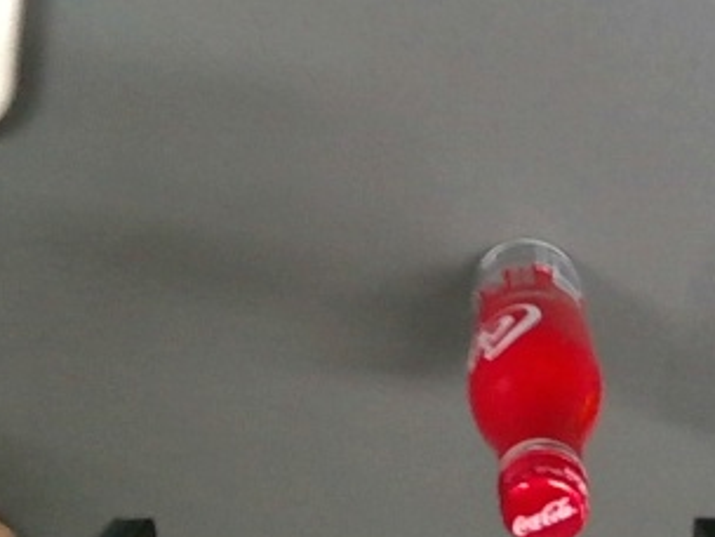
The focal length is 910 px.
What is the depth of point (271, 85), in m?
0.420
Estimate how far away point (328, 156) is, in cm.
43.0
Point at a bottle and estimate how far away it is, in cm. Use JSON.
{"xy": [532, 366], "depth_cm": 32.6}
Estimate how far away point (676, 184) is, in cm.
43.2
